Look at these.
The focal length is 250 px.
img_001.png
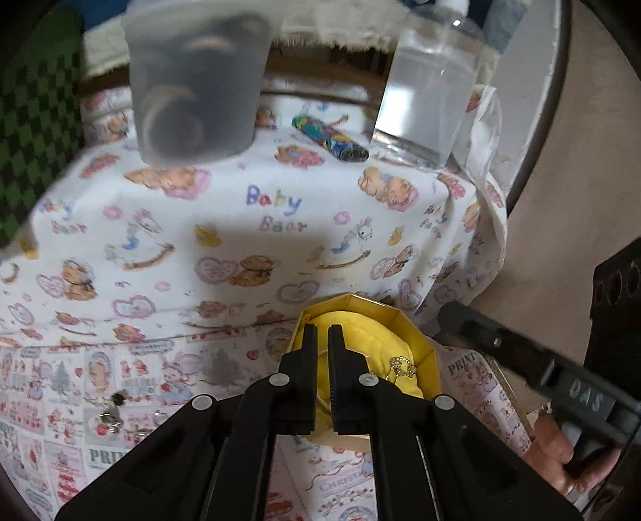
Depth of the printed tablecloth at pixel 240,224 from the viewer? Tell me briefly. The depth is 125 millimeters.
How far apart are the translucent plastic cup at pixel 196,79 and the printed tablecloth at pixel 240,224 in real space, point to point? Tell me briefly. Approximately 81 millimeters.
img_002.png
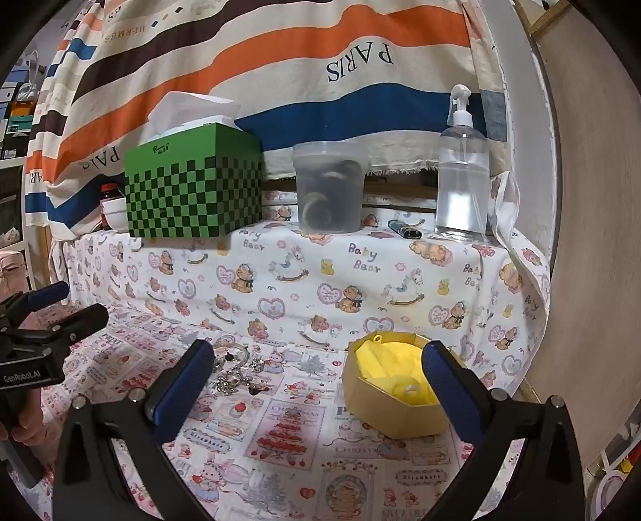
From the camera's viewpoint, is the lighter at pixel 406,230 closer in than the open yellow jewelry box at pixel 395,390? Nope
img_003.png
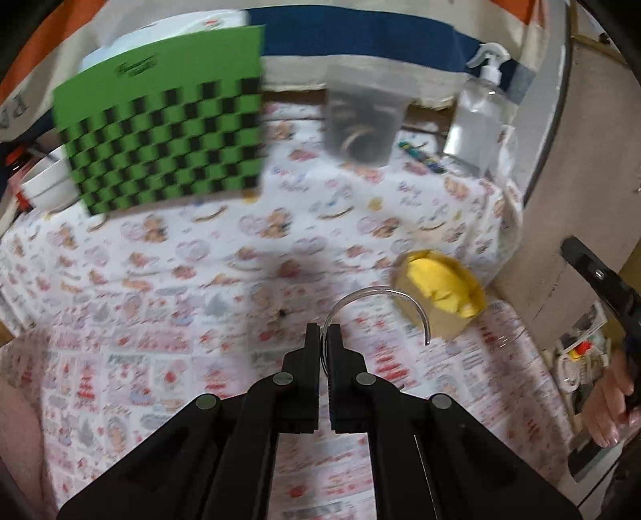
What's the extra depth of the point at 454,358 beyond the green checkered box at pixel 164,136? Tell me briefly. I'd say 108 millimeters.
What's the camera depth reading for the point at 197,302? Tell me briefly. It's roughly 266 millimeters from the lens.
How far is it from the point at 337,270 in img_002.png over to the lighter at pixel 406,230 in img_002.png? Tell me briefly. Looks like 90 millimeters.
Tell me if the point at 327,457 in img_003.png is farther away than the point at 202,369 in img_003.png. Nope
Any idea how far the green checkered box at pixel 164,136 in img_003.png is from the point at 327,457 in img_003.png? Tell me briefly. ~286 millimeters
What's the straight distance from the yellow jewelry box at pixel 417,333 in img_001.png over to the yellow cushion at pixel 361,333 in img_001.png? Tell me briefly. Roughly 49 millimeters.
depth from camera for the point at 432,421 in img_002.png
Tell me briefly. Approximately 152 millimeters.
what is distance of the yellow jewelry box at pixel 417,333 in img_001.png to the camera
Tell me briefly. It's 193 millimeters away.
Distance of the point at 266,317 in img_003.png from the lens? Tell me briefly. It's 266 millimeters away.
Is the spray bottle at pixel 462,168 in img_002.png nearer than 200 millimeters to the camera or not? Nope
